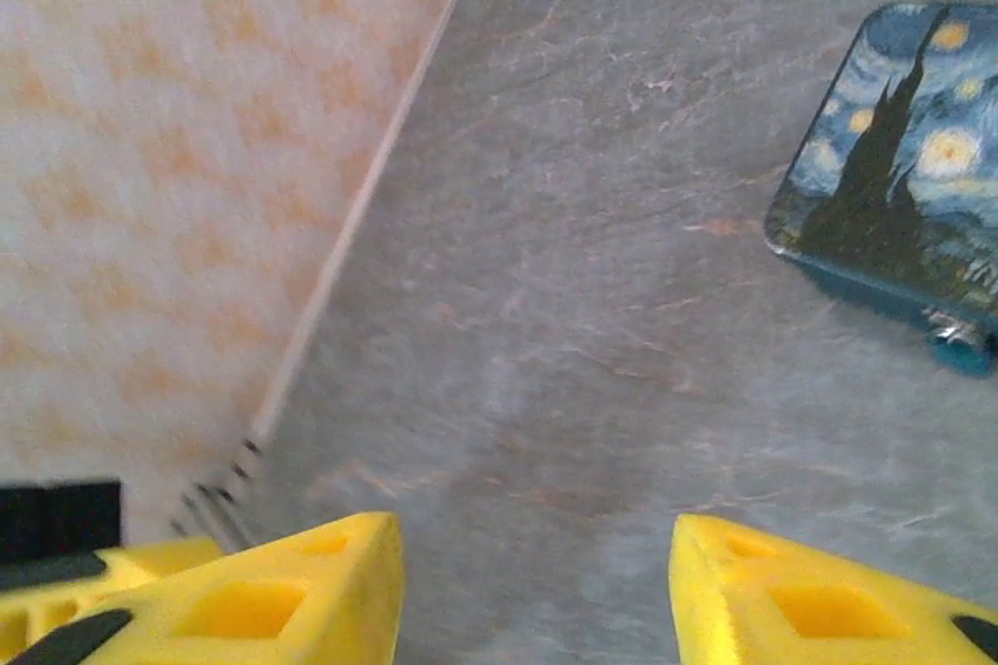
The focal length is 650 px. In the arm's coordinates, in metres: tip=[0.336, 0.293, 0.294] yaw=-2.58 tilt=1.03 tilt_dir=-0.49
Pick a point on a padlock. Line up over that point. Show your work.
Padlock: at (960, 346)
Going straight down, the gripper lands at: (917, 554)
Error right in the image ≈ 0.039 m
Error up in the image ≈ 0.083 m
Image right, in the arm's axes = (cos(yaw), sin(yaw)) = (cos(-2.58), sin(-2.58)) = (-0.846, -0.533)
Image up, in the arm's axes = (-sin(yaw), cos(yaw)) = (0.533, -0.846)
Move = error right × image right + error up × image up = 0.039 × (-0.846, -0.533) + 0.083 × (0.533, -0.846) = (0.011, -0.091) m
Target = tip + move = (0.336, 0.293) + (0.011, -0.091) = (0.347, 0.202) m
Distance to move = √(0.011² + (-0.091)²) = 0.092 m
Lined up before the move (within 0.02 m)? 0.092 ≥ 0.02, so no
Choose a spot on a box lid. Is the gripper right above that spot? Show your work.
Box lid: at (935, 164)
Going straight down, the gripper lands at: (917, 554)
Error right in the image ≈ 0.050 m
Error up in the image ≈ 0.148 m
Image right, in the arm's axes = (cos(yaw), sin(yaw)) = (cos(-2.58), sin(-2.58)) = (-0.846, -0.533)
Image up, in the arm's axes = (-sin(yaw), cos(yaw)) = (0.533, -0.846)
Move = error right × image right + error up × image up = 0.050 × (-0.846, -0.533) + 0.148 × (0.533, -0.846) = (0.037, -0.152) m
Target = tip + move = (0.336, 0.293) + (0.037, -0.152) = (0.373, 0.141) m
Distance to move = √(0.037² + (-0.152)²) = 0.156 m
Lined up (within 0.02 m)? 0.156 ≥ 0.02, so no
